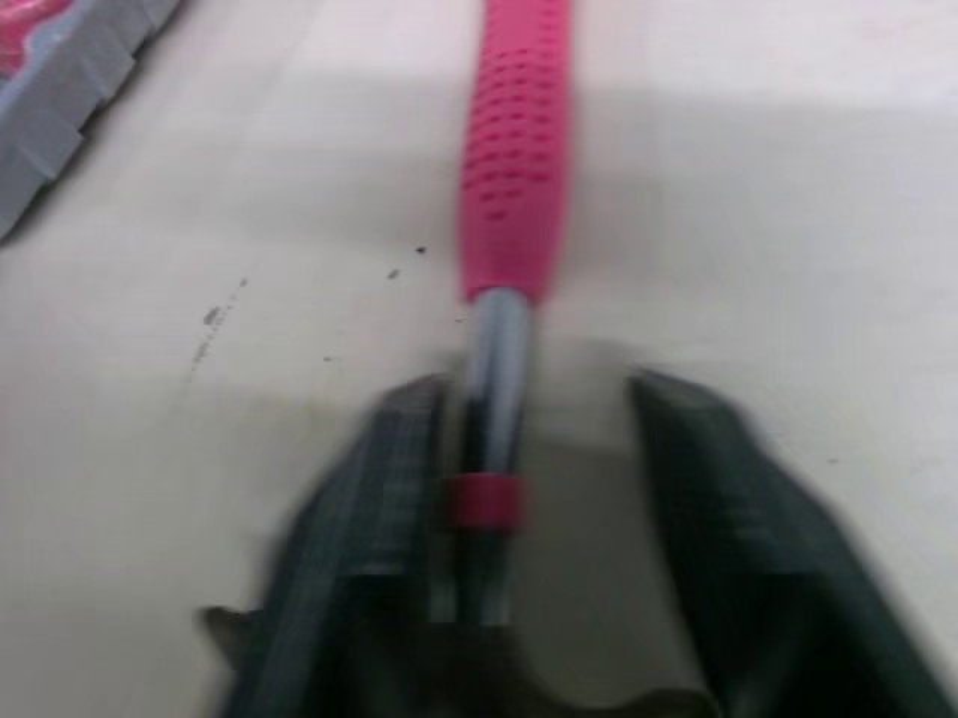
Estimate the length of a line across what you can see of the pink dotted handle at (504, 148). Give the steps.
Actual size ≈ 1.9 cm
Edge pixels: (466, 147), (567, 151)
Size in the image = √((567 − 466)² + (151 − 147)²) = 101 px
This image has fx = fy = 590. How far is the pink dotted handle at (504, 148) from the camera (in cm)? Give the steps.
Depth = focal length × actual size ÷ size in the image = 590 × 1.9 ÷ 101 = 11.1 cm
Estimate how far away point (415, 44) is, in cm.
14.2
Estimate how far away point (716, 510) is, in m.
0.067
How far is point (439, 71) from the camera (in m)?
0.138
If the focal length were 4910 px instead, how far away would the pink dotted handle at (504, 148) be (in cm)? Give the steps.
Depth = focal length × actual size ÷ size in the image = 4910 × 1.9 ÷ 101 = 92.4 cm
